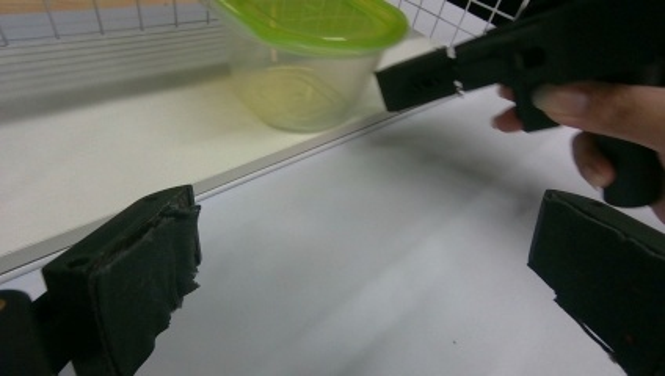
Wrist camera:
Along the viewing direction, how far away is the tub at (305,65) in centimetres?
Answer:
~17.0 centimeters
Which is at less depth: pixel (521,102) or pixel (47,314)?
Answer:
pixel (47,314)
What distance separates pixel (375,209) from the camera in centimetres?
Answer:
~19.4 centimeters
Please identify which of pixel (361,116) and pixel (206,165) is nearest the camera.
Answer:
pixel (206,165)
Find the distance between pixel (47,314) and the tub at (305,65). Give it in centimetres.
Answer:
~14.5 centimeters
